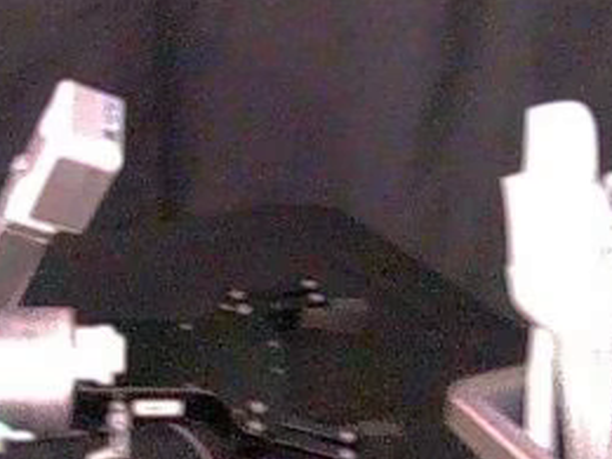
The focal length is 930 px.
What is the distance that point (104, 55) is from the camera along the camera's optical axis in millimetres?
791

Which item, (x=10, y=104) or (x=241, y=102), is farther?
(x=241, y=102)

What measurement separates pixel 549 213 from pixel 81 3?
1.833 feet

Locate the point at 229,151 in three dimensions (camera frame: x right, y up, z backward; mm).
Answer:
(-75, 76, -900)

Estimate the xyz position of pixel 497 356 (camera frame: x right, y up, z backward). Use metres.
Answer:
(0.143, -0.095, -0.712)

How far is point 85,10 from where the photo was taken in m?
0.768

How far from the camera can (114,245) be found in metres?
0.855

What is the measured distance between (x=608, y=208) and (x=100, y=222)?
2.042ft

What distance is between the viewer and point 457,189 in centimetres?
100.4

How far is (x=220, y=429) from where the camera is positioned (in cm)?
43.6

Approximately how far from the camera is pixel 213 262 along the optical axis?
83.9 cm

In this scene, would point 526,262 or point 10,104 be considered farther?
point 10,104

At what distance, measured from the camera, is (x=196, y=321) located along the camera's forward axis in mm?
461

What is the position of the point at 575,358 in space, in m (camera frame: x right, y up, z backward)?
(0.089, -0.043, -0.316)

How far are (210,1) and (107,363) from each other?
1.594 feet

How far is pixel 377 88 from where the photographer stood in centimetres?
92.2

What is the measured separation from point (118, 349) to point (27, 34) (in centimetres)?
42.3

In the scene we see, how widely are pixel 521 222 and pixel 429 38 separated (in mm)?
633

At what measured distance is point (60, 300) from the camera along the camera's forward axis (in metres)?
0.774

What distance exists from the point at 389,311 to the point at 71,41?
0.351 meters

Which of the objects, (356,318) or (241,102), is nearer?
(356,318)

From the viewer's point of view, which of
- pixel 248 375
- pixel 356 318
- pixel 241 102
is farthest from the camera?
pixel 241 102

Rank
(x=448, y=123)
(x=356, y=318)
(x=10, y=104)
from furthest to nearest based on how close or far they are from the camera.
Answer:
1. (x=448, y=123)
2. (x=10, y=104)
3. (x=356, y=318)
